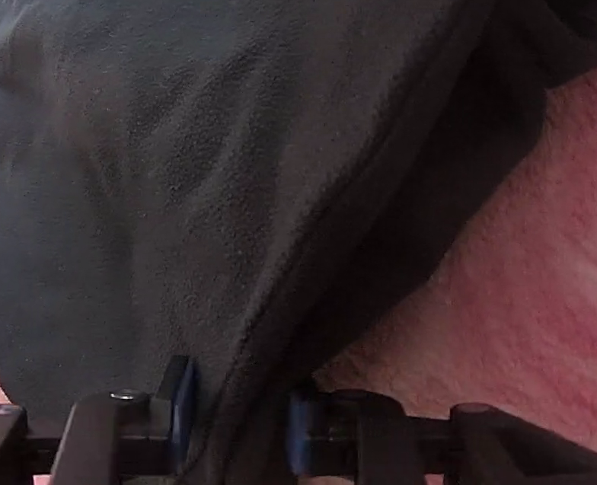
### From this vantage point, how far off is the spot at (317, 425)? No need to be exact.
102mm

### From this vantage point, how far off is the spot at (112, 461)? No need to be exact.
77mm

### From this vantage point, how far off is the spot at (362, 161)? No need to be exact.
112mm

### From this vantage point, how far off is the spot at (491, 478)? No need to be exact.
73mm

### From this vantage point, how far off is the spot at (525, 163)? No need to be exact.
131mm

### From this vantage point, how far off is the spot at (349, 232)? No need to be exact.
116mm

### what is distance of the spot at (326, 417) to the camera
No need to be exact.
104mm

